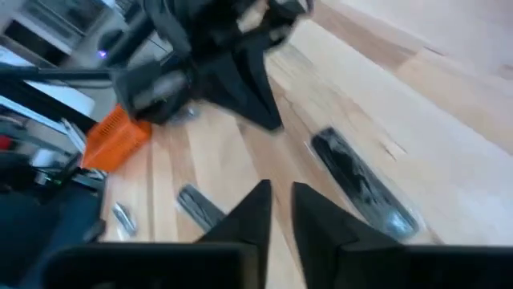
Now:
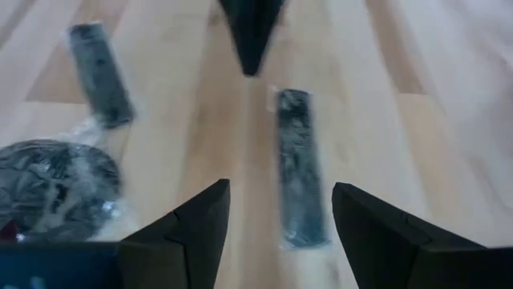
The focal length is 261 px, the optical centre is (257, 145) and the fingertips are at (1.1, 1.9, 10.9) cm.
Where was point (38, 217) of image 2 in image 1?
out of view
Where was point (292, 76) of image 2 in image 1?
[314, 121]
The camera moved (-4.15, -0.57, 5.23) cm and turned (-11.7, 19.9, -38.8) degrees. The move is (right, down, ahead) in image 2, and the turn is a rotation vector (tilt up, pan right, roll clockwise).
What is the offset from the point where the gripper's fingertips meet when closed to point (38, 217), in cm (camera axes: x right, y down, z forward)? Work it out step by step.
Same point in image 1: out of view, so can't triangulate
Estimated depth ~ 15.6 cm
Right of the camera ~ -13.3 cm
Down from the camera ~ 4.3 cm
From the fingertips = (right, down, depth) - fingertips = (-13.3, 4.3, 15.6) - (1.1, 1.9, 10.9) = (-14.4, 2.4, 4.7) cm
Is that point where the fingertips would close? no
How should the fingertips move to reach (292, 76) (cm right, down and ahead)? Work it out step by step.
Same point in image 1: (314, 121)
Lens distortion: small
Without the rotation = (314, 121) rotated by (11.7, -19.9, 38.8) degrees = (249, 82)
Parallax in x = 249 - 292 = -43 px
Pixels from centre = 249 - 257 = -8 px
Depth = (focal length * move right - pixels from centre * move ahead) / parallax = (261 * (-4.15) - (-8) * 5.23) / (-43) = (-1083.15 - (-41.84)) / (-43) = -1041.31 / (-43) = 24.2 cm
Right of the camera = (x - centre x) * depth / focal length = (292 - 257) * 24.2 / 261 = 3.2 cm
Down from the camera = (y - centre y) * depth / focal length = (76 - 145) * 24.2 / 261 = -6.4 cm
From the fingertips = (right, down, depth) - fingertips = (3.2, -6.4, 24.2) - (1.1, 1.9, 10.9) = (2.1, -8.3, 13.3) cm
Is that point where the fingertips would close? no
